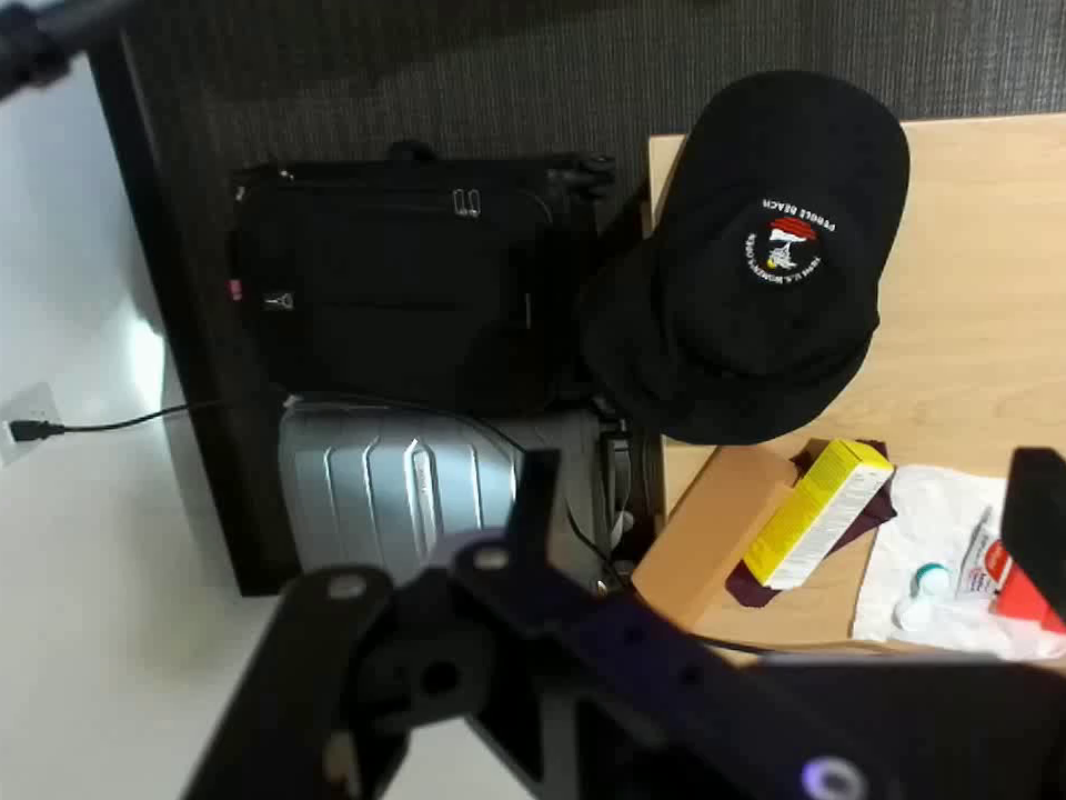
Would a 4 inches slot accommodate the cap seen at (x=728, y=318) widthwise? (yes/no) Answer: No.
Depth of the cap seen at (x=728, y=318) from the viewer? Answer: 21.4 inches.
How much length does the cap seen at (x=728, y=318) have? Answer: 10.5 inches.
please estimate depth for the white cloth seen at (x=941, y=498) Answer: 27.2 inches.
